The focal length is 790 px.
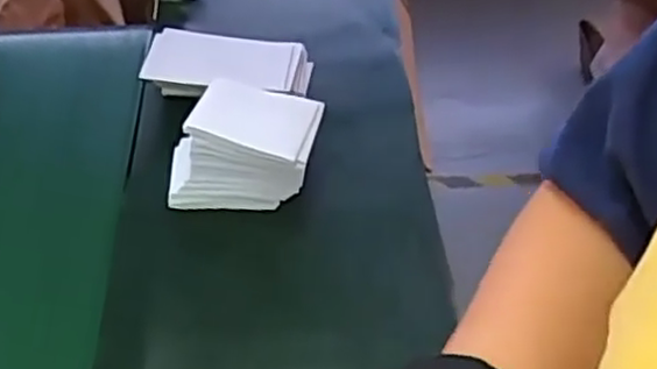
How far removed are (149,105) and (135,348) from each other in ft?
0.935

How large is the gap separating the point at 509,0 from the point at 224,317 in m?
1.515

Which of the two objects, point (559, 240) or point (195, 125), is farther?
point (195, 125)

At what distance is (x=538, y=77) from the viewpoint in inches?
80.19

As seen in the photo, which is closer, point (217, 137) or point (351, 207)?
point (217, 137)

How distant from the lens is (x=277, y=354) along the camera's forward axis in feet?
2.143

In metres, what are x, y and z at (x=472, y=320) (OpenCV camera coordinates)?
(0.068, 0.065, 0.392)

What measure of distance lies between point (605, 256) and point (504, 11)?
1.713 meters

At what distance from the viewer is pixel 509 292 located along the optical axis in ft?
1.259

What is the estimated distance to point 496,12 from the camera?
197.8cm

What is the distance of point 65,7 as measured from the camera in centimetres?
134.0

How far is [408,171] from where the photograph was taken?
0.799 meters

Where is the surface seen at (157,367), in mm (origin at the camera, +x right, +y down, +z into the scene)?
(-139, 148, 635)

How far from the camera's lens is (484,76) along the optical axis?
203.5 centimetres

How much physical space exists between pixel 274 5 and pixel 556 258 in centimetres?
62.9

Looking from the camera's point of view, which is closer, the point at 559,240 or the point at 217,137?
the point at 559,240

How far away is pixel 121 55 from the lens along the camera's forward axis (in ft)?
2.992

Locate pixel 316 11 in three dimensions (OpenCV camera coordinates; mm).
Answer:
(-16, -202, 914)

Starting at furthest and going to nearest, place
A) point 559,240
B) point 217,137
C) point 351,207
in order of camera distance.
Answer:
point 351,207
point 217,137
point 559,240

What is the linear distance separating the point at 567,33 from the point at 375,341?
60.05 inches

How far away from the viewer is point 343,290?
68.5 cm

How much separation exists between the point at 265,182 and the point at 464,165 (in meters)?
0.966

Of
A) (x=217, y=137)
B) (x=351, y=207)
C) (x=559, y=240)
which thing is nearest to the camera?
(x=559, y=240)
